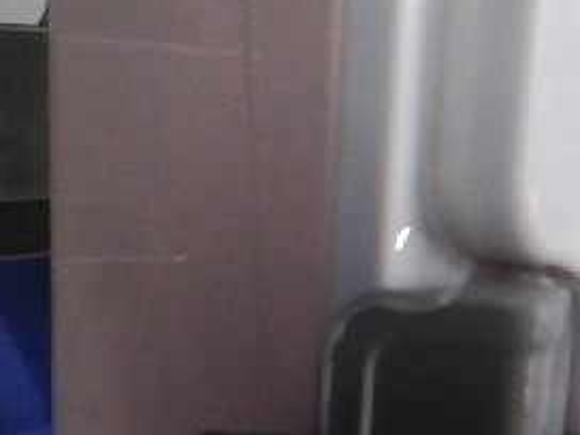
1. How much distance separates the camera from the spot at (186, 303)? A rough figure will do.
12 cm
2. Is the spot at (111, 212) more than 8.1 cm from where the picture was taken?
yes
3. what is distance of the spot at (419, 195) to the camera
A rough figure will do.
10 cm
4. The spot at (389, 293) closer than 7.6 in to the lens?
yes
